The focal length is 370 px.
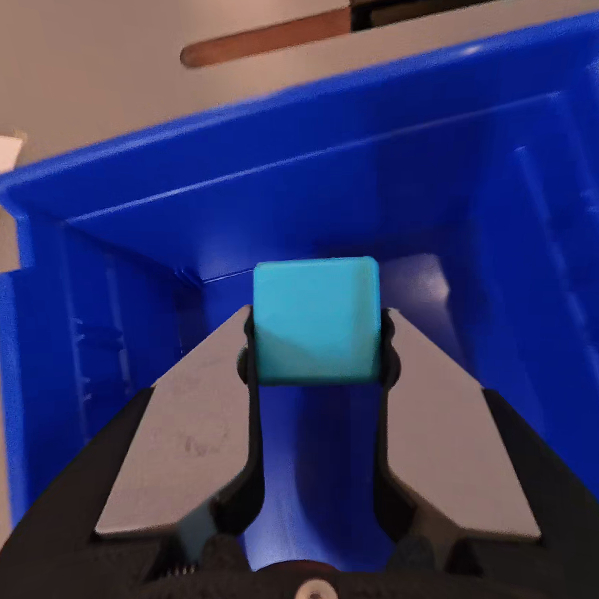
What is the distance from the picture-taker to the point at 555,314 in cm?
16.0

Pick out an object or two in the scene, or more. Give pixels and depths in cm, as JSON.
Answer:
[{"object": "turquoise cube", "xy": [316, 318], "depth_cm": 11.9}, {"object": "blue bin", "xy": [588, 266], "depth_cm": 14.0}]

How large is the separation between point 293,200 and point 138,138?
0.218 feet

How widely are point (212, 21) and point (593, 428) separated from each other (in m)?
0.330

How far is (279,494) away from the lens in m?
0.190

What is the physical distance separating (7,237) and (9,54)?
0.445 ft

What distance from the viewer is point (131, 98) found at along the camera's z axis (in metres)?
0.274

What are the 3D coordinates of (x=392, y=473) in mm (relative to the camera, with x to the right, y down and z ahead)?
(18, 34, 67)

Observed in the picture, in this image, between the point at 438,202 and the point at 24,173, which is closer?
the point at 24,173

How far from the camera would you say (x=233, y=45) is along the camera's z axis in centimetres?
27.4

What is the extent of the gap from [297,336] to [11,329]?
92 mm

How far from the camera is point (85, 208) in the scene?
0.514 feet

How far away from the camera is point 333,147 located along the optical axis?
153mm

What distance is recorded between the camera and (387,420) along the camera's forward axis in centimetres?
8.0

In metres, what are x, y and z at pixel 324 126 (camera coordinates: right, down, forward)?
(0.010, -0.061, 0.144)

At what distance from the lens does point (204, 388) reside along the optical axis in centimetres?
9.2
